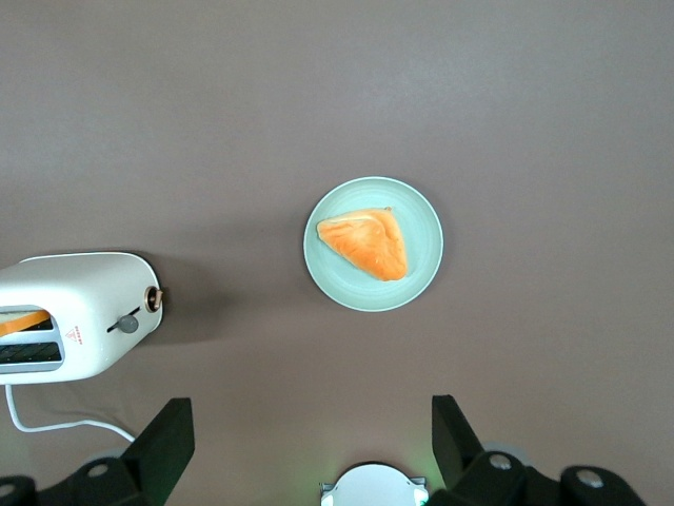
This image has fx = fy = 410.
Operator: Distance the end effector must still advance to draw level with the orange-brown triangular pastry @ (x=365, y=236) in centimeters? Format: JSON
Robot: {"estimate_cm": 40.4}
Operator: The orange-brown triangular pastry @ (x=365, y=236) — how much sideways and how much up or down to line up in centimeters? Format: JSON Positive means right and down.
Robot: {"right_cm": 4.0, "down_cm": -2.5}
